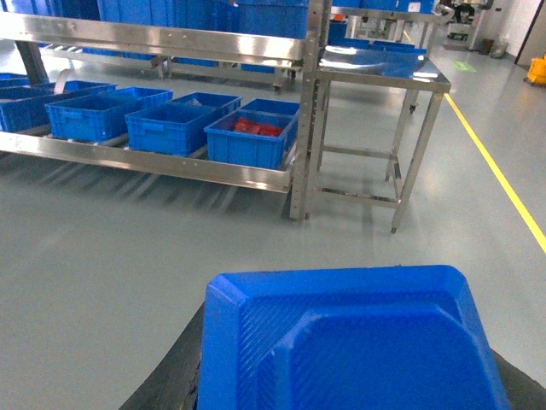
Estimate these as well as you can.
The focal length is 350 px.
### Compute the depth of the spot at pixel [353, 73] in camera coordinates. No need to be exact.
141 cm.

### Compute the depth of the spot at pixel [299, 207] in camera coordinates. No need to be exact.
181 cm.

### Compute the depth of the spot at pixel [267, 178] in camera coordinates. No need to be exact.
158 cm.

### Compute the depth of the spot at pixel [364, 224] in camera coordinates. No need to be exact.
189 cm.

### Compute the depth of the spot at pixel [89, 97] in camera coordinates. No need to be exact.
200 cm.

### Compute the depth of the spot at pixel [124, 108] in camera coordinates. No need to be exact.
187 cm.

